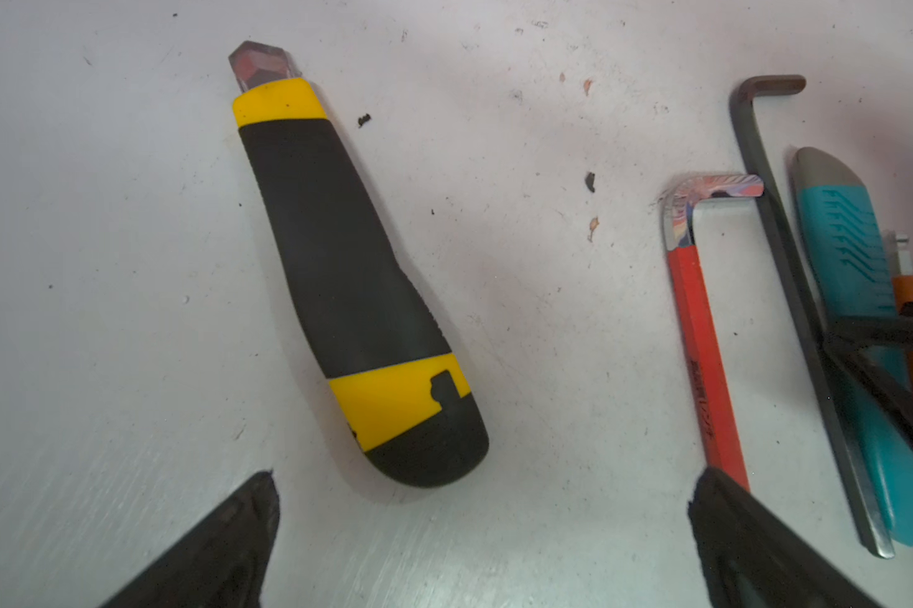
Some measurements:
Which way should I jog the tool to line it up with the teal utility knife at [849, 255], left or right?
I'd say right.

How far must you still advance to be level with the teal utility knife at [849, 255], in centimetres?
About 10.2 cm.

